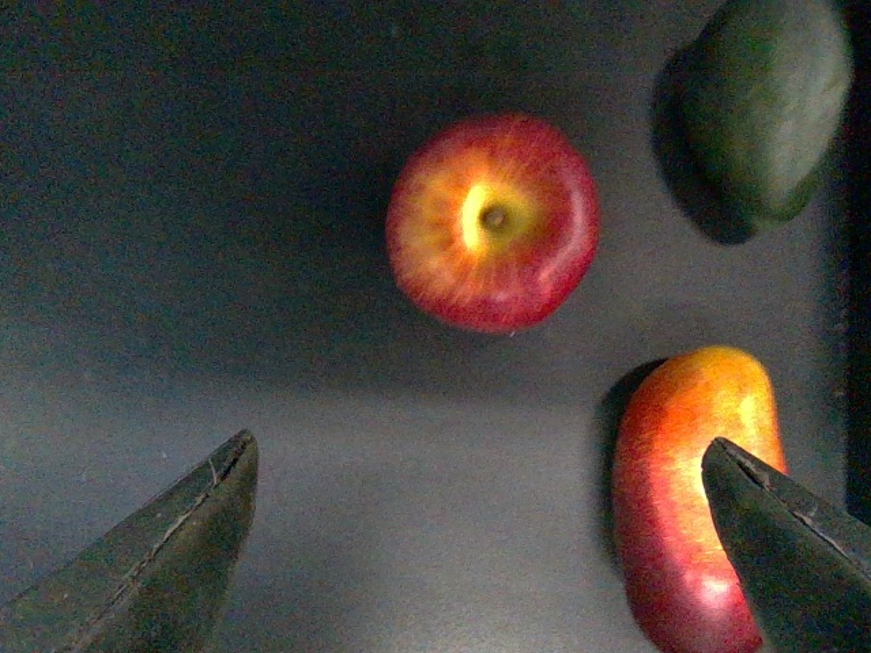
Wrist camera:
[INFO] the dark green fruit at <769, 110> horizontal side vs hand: right
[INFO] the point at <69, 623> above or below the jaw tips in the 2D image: below
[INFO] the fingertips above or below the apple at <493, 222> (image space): below
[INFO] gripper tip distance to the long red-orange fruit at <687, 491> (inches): 5.2
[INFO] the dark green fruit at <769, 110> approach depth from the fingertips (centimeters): 14.6
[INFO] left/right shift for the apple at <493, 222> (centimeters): right: 1.1
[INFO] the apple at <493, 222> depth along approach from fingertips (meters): 0.101
